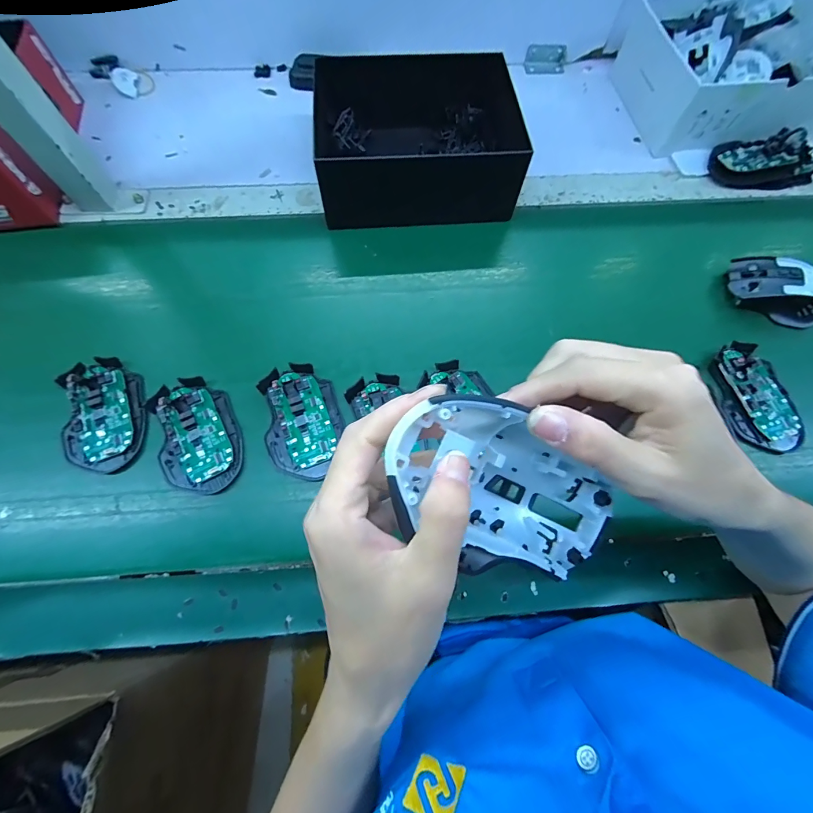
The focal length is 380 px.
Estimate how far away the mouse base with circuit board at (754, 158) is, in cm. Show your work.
Endpoints: (708, 172), (812, 151)
Actual size: about 14.0 cm
Size in the image = sqrt((812 - 708)^2 + (172 - 151)^2) = 106 px
Distance from the camera = focal length * actual size / size in the image = 380 * 14.0 / 106 = 50.2 cm
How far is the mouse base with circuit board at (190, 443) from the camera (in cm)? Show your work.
Endpoints: (196, 377), (197, 491)
Actual size: about 10.8 cm
Size in the image = sqrt((197 - 196)^2 + (491 - 377)^2) = 114 px
Distance from the camera = focal length * actual size / size in the image = 380 * 10.8 / 114 = 36.0 cm
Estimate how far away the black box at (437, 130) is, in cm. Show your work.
Endpoints: (313, 145), (532, 145)
Actual size: about 26.7 cm
Size in the image = 532 - 313 = 219 px
Distance from the camera = focal length * actual size / size in the image = 380 * 26.7 / 219 = 46.3 cm
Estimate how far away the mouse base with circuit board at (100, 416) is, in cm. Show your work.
Endpoints: (100, 356), (100, 473)
Actual size: about 11.1 cm
Size in the image = 473 - 356 = 117 px
Distance from the camera = focal length * actual size / size in the image = 380 * 11.1 / 117 = 36.1 cm
